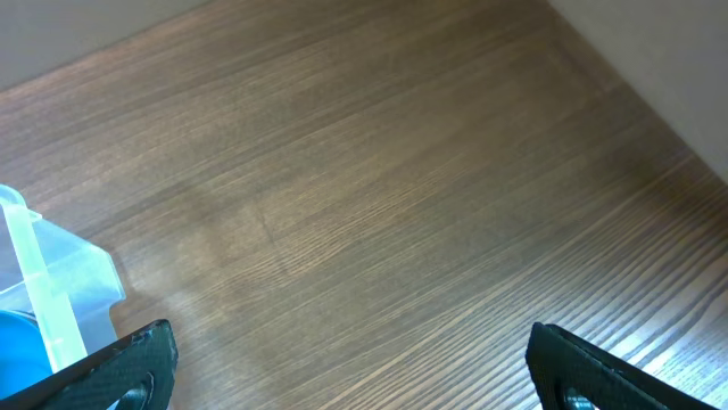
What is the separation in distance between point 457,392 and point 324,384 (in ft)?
0.413

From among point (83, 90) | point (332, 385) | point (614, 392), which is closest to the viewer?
point (614, 392)

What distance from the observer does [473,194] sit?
1.352 ft

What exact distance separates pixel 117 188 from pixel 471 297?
395 millimetres

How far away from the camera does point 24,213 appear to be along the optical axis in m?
0.259

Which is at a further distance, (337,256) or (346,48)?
(346,48)

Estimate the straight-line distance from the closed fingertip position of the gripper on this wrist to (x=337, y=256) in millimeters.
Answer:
291

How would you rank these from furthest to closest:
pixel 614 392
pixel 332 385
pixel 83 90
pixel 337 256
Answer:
pixel 83 90 → pixel 337 256 → pixel 332 385 → pixel 614 392

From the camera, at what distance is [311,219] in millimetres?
397

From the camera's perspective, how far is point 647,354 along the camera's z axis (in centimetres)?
36.3

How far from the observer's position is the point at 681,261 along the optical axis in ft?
1.295

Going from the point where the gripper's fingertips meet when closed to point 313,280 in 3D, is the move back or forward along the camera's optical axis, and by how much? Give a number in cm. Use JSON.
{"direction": "forward", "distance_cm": 28.1}

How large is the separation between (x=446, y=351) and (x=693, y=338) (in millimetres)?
253

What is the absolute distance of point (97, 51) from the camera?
1.496 ft

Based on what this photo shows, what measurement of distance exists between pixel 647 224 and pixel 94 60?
2.231 ft

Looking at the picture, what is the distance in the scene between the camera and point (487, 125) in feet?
1.447

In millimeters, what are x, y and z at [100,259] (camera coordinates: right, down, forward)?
(-252, 54, 354)

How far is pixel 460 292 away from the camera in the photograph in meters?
0.377

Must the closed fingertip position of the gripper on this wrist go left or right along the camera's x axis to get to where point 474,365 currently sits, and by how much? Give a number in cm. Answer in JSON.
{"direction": "right", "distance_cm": 11.0}

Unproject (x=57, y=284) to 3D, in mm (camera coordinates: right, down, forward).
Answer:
(-225, 60, 271)

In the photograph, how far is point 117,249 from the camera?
14.91 inches

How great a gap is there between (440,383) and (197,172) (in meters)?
0.335

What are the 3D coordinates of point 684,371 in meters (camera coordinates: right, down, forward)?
(0.317, 0.165, 0.359)

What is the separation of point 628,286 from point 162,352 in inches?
17.56

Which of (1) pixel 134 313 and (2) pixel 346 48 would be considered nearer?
(1) pixel 134 313

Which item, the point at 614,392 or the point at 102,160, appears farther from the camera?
the point at 102,160

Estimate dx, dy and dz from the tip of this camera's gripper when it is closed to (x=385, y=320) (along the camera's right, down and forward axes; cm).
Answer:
(2.4, 8.1, 27.1)
